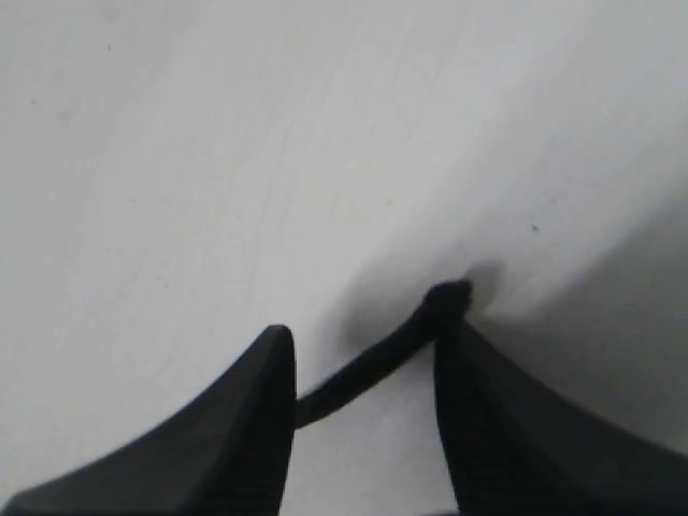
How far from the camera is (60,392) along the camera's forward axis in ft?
0.693

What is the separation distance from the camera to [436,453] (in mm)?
131

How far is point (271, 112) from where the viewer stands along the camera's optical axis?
0.471ft

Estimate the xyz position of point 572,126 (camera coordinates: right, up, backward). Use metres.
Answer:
(0.046, 0.022, -0.106)

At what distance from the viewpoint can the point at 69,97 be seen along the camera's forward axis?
18.6 cm

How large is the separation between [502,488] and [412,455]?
6.4 cm

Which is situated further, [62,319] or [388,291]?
[62,319]

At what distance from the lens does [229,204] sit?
15.5cm

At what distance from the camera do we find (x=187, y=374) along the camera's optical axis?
0.173m

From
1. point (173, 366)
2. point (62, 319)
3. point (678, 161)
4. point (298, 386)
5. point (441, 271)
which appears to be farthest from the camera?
point (62, 319)

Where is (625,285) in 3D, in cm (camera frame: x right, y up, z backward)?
(5.5, -1.0, -10.5)

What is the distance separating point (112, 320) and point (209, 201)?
0.066m

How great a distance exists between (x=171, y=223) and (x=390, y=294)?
7.8 centimetres

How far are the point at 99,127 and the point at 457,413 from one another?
14.9 centimetres

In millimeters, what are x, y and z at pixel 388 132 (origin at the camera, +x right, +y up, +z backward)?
(11, 25, -127)

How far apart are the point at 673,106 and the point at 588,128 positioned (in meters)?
0.014

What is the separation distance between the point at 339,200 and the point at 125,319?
9.8 cm

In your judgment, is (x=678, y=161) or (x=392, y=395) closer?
(x=678, y=161)

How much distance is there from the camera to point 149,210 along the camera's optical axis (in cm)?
17.3

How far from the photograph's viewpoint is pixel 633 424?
107mm

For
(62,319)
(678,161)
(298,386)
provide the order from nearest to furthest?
(678,161)
(298,386)
(62,319)

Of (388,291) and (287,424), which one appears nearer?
(287,424)

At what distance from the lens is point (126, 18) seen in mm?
167
